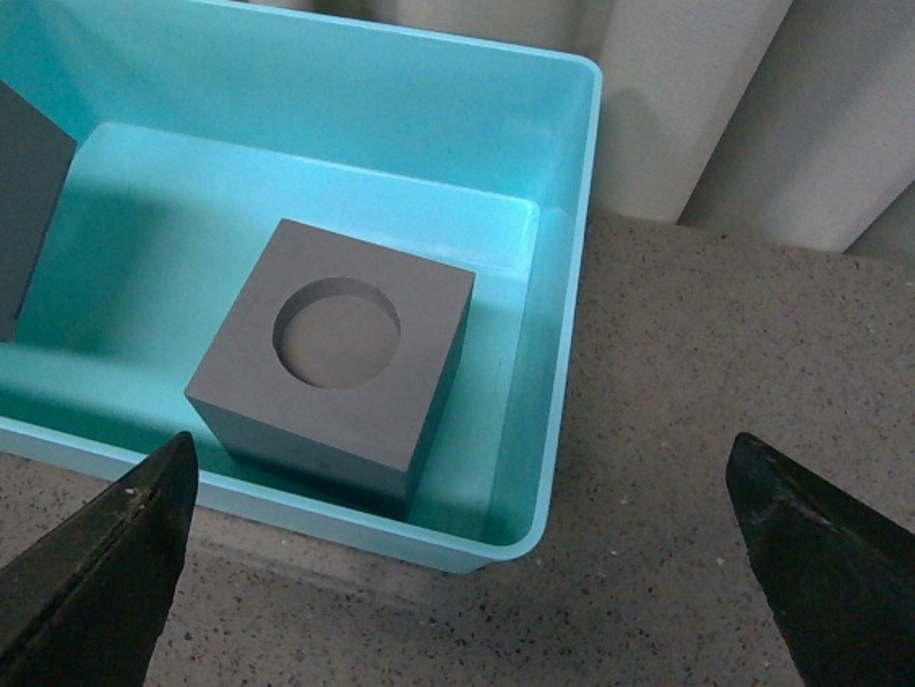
In this image, is the box at (224, 119) less than 190 mm from the tips of the fingers? (yes/no) Answer: no
